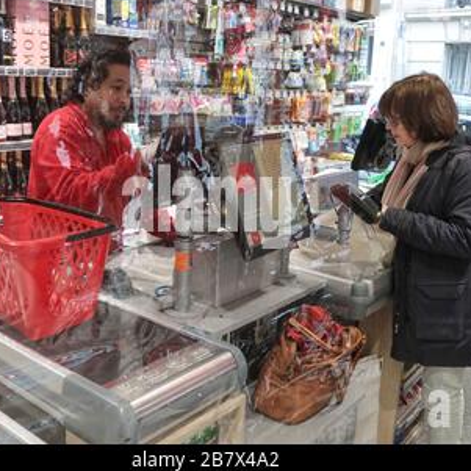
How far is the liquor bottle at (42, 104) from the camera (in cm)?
350.6
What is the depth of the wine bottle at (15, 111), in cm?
335.0
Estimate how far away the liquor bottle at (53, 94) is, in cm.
356.1
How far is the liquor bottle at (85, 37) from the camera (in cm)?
355.7
